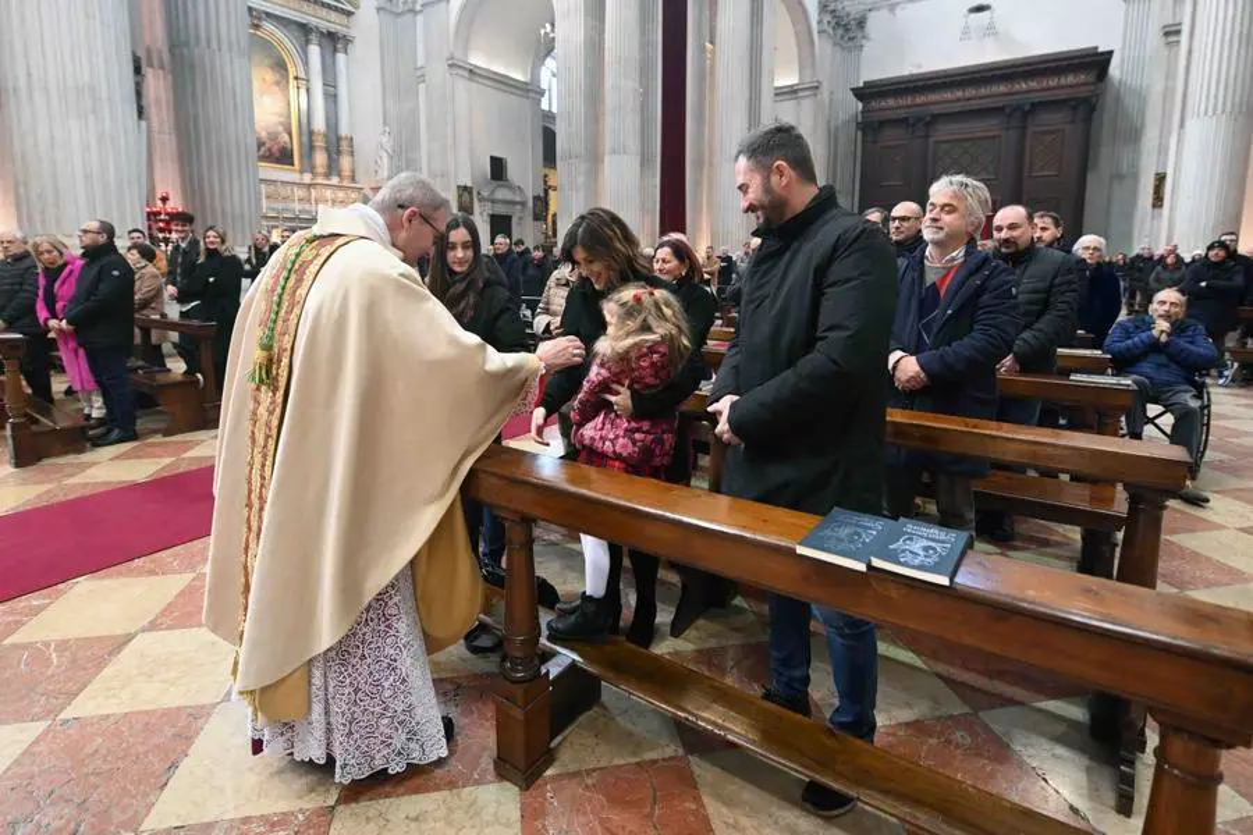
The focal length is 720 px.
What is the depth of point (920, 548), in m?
1.32
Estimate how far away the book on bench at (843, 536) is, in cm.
139.5
